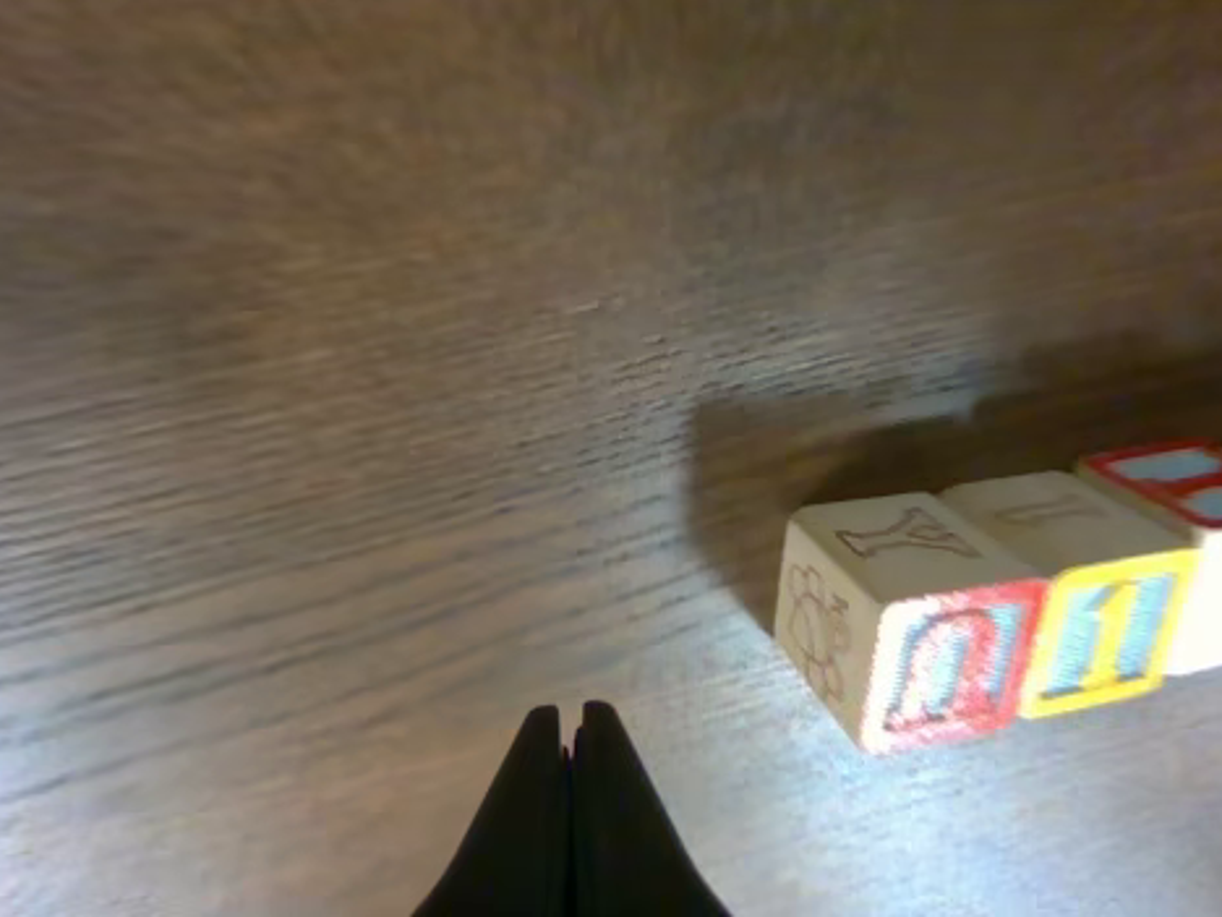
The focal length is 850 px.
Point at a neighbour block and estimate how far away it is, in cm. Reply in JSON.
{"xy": [909, 604], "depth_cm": 12.9}
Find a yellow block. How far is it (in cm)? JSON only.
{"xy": [1118, 599], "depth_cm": 13.7}
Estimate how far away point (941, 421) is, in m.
0.153
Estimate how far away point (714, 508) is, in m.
0.148
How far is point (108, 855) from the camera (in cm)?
14.5
